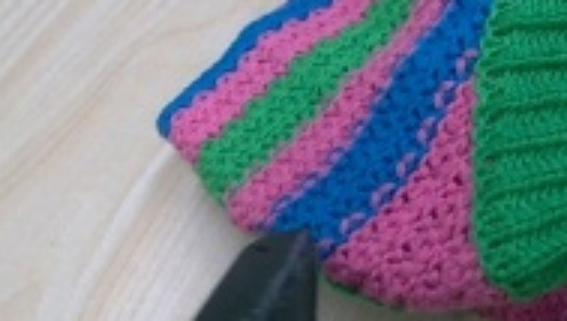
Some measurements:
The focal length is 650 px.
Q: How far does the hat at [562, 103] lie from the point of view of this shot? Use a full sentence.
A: As far as I can tell, the hat at [562, 103] is 78 millimetres from the camera.
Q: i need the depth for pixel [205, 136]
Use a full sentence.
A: From where the picture was taken, pixel [205, 136] is about 136 millimetres away.
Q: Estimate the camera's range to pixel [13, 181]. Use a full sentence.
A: Pixel [13, 181] sits 188 millimetres from the camera.
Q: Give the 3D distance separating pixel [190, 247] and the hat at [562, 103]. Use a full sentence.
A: A string stretched from pixel [190, 247] to the hat at [562, 103] would measure 106 millimetres.
